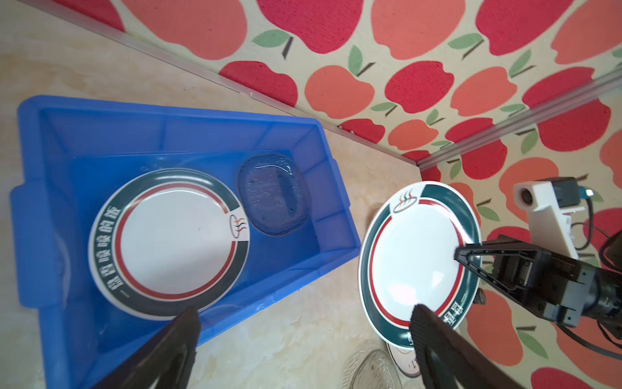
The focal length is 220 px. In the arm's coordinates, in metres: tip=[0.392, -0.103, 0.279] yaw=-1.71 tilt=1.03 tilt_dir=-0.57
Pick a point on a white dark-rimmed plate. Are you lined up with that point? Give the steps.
White dark-rimmed plate: at (169, 239)
Spot straight below the gripper: (192, 304)
Gap right in the picture ≈ -0.045 m
Gap up in the picture ≈ 0.072 m
Picture right, in the arm's axes = (cos(yaw), sin(yaw)) = (cos(-1.71), sin(-1.71)) = (-0.139, -0.990)
Picture up, in the arm's axes = (-sin(yaw), cos(yaw)) = (0.990, -0.139)
Move = gap right · picture right + gap up · picture up = -0.045 · (-0.139, -0.990) + 0.072 · (0.990, -0.139) = (0.078, 0.035) m
New position = tip + move = (0.392, -0.103) + (0.078, 0.035) = (0.470, -0.068) m
Distance to move = √(0.078² + 0.035²) = 0.085 m
Lined up (within 0.02 m)? 0.085 ≥ 0.02, so no
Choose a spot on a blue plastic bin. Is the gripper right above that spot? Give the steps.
Blue plastic bin: at (91, 143)
Spot straight below the gripper: (192, 304)
Gap right in the picture ≈ -0.143 m
Gap up in the picture ≈ 0.159 m
Picture right, in the arm's axes = (cos(yaw), sin(yaw)) = (cos(-1.71), sin(-1.71)) = (-0.139, -0.990)
Picture up, in the arm's axes = (-sin(yaw), cos(yaw)) = (0.990, -0.139)
Move = gap right · picture right + gap up · picture up = -0.143 · (-0.139, -0.990) + 0.159 · (0.990, -0.139) = (0.177, 0.119) m
New position = tip + move = (0.392, -0.103) + (0.177, 0.119) = (0.569, 0.016) m
Distance to move = √(0.177² + 0.119²) = 0.213 m
Lined up (within 0.02 m)? 0.213 ≥ 0.02, so no
